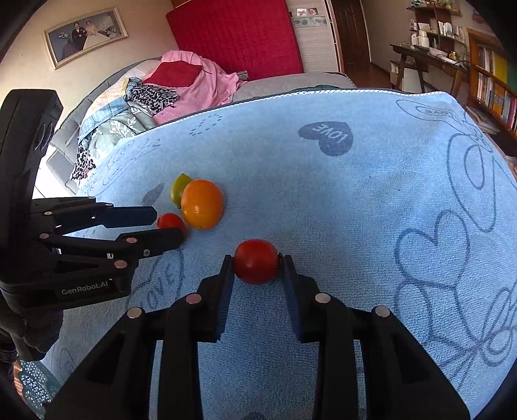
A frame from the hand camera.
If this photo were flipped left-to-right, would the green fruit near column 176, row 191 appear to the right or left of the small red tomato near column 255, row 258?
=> Right.
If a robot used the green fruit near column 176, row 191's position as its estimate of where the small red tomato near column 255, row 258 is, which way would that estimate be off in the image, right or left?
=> Left.
